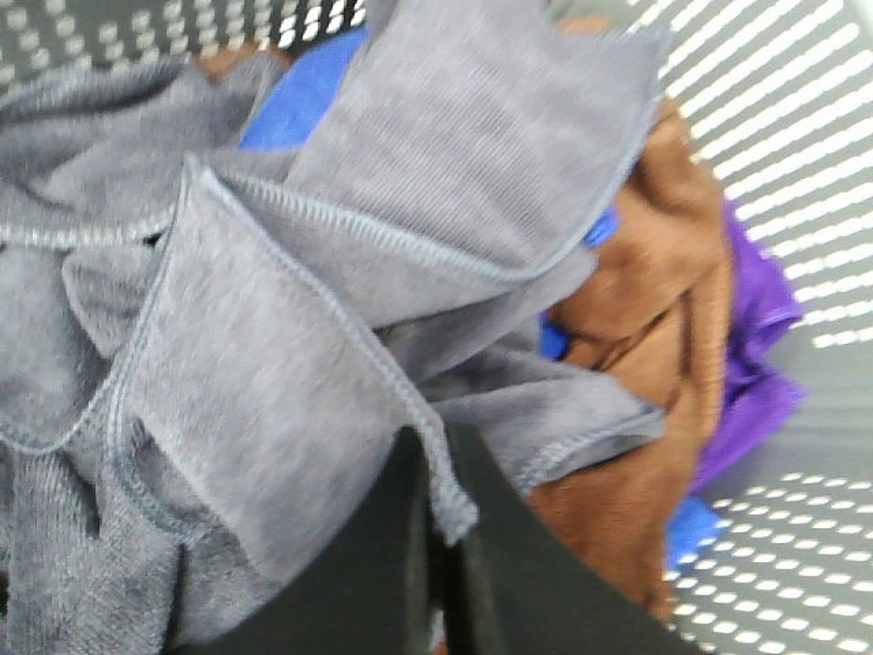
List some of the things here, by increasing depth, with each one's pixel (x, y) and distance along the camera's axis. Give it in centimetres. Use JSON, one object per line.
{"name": "blue cloth", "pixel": [296, 105], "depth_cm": 22.3}
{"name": "blue cloth", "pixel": [606, 227], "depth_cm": 22.5}
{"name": "brown cloth", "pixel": [218, 64], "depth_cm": 23.9}
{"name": "brown cloth", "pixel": [654, 314], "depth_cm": 24.2}
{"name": "blue cloth", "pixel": [553, 340], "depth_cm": 25.6}
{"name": "blue cloth", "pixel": [693, 521], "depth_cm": 26.3}
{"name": "purple cloth", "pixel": [759, 399], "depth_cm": 29.9}

